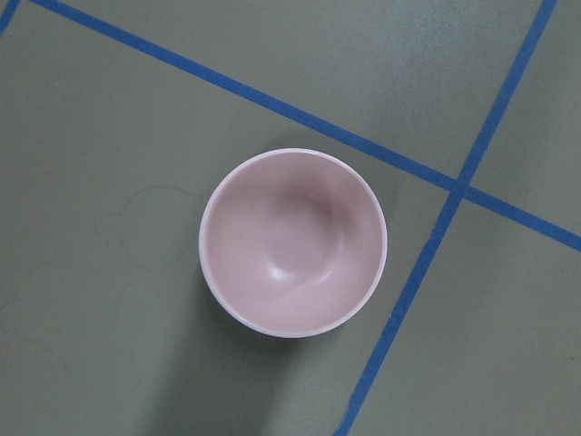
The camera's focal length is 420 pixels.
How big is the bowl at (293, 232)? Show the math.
Real size ≈ 12.5 cm
Edges: (293, 148), (293, 337)
Apparent size = 337 − 148 = 189 px
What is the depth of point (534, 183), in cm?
31.5
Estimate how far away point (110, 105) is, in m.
0.34
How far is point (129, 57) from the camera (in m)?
0.34
